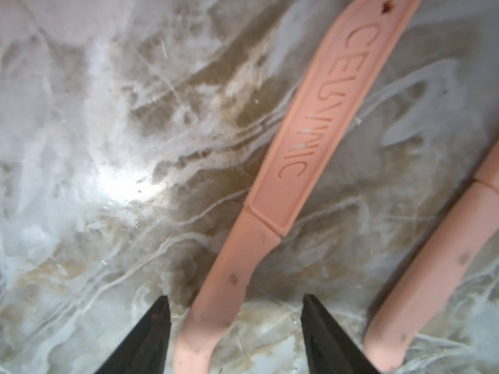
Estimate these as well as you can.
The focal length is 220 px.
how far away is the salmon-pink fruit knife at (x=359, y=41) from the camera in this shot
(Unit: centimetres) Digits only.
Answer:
6.3
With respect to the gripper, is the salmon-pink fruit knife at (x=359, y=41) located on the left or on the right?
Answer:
right
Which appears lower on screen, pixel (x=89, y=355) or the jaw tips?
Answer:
pixel (x=89, y=355)
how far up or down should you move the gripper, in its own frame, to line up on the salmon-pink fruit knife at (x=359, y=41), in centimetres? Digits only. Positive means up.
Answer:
9.3
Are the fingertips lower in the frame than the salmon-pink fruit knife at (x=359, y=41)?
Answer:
yes
